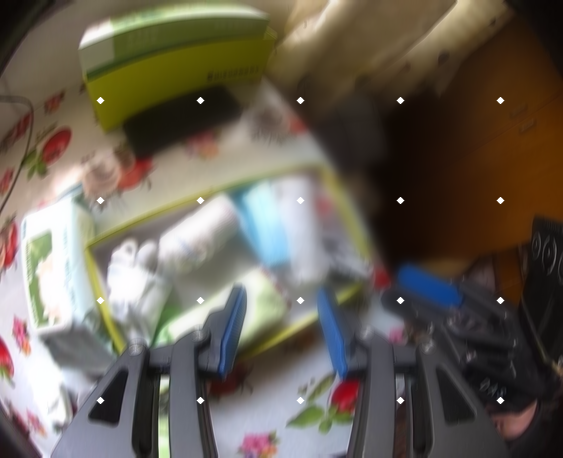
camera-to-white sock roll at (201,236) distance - 17 cm
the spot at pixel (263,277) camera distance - 20 cm
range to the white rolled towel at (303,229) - 20 cm
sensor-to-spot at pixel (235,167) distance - 25 cm
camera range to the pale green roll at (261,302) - 18 cm
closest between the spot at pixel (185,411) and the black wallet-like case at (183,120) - the spot at pixel (185,411)
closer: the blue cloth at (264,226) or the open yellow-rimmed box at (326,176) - the blue cloth
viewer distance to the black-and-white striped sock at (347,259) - 22 cm
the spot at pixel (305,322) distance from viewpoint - 20 cm
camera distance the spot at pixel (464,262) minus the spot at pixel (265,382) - 49 cm
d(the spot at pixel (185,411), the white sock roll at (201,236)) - 15 cm
